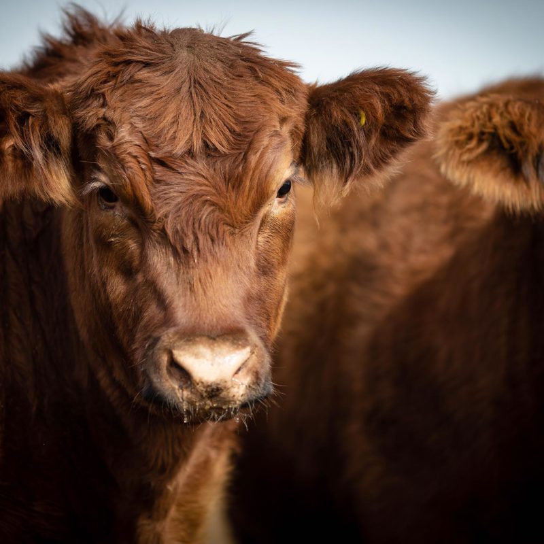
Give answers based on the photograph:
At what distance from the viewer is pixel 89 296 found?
370cm

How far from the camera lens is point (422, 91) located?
12.1 ft

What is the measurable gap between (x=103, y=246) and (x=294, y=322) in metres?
3.48

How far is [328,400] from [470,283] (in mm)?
1792

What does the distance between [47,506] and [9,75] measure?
2.07 meters

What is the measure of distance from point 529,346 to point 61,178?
3052 mm

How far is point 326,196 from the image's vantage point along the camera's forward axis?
405cm

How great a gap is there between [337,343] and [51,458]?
318 centimetres

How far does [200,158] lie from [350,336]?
3317 millimetres

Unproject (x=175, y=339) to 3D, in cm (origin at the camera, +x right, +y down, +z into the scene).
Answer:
(-38, 27, 292)

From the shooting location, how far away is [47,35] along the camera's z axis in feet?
15.9

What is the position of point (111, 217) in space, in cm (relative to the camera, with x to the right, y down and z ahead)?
(-73, -25, 339)

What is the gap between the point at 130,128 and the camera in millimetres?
3266

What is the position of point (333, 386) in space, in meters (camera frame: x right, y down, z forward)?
(0.53, 0.98, 6.35)

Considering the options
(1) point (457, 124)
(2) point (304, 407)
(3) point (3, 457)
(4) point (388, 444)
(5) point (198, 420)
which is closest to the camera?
(5) point (198, 420)

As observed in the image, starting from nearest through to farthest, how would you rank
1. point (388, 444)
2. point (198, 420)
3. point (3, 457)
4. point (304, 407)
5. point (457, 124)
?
1. point (198, 420)
2. point (3, 457)
3. point (457, 124)
4. point (388, 444)
5. point (304, 407)

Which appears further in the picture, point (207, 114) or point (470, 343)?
point (470, 343)

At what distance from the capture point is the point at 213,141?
3277 mm

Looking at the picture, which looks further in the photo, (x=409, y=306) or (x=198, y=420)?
(x=409, y=306)

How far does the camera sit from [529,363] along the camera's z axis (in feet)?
15.4

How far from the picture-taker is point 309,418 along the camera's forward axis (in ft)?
21.4

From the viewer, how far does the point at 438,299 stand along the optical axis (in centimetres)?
546

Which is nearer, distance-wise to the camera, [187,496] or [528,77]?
[187,496]
